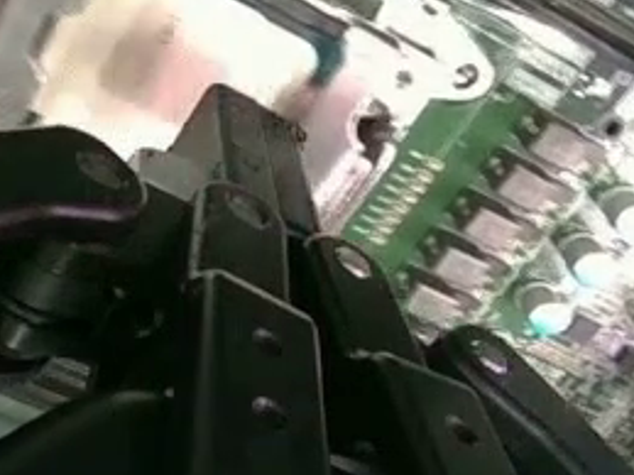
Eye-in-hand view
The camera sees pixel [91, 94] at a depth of 170 millimeters.
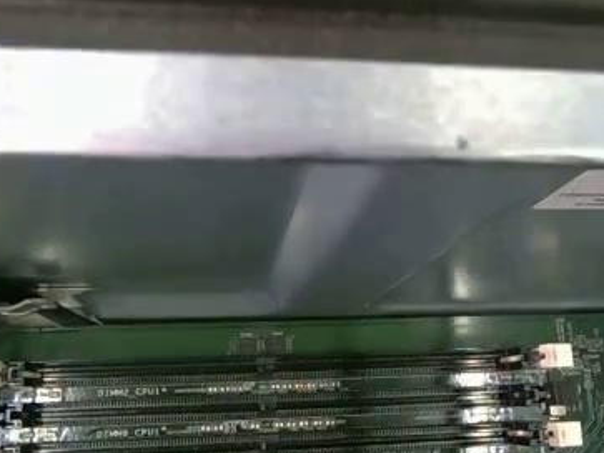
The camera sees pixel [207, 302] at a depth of 167 millimeters.
